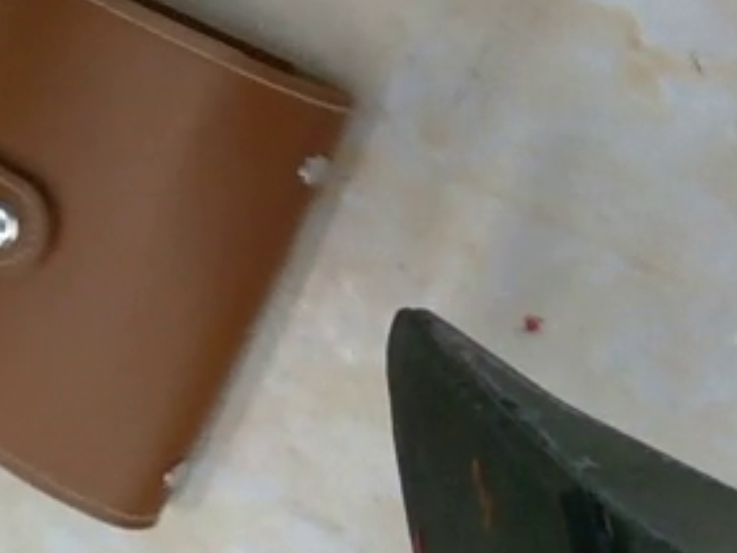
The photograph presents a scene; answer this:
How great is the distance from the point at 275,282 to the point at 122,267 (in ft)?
0.10

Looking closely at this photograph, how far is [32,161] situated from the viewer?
21.9 centimetres

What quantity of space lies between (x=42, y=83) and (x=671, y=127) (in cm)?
11.9

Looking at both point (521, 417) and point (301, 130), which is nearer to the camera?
point (521, 417)

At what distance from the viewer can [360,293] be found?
0.23 metres

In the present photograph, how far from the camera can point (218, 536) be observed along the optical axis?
0.26 metres

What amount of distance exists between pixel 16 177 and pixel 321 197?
0.205 feet

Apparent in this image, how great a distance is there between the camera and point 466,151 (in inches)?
8.76

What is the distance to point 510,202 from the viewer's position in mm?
223

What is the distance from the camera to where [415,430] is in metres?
0.14

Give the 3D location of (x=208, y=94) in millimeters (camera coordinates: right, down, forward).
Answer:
(-30, -34, 208)

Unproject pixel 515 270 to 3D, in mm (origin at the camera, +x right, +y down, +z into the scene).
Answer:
(28, -2, 226)

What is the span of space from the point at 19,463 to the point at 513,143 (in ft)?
0.40

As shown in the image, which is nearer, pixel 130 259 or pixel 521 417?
pixel 521 417

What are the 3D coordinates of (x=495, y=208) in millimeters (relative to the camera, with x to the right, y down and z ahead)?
(24, -14, 224)

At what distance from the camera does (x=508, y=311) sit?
229 millimetres

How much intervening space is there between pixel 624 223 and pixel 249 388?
0.08 m

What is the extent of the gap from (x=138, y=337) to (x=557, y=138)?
0.09 meters

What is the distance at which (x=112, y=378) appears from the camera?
0.751ft

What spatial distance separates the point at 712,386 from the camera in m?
0.22
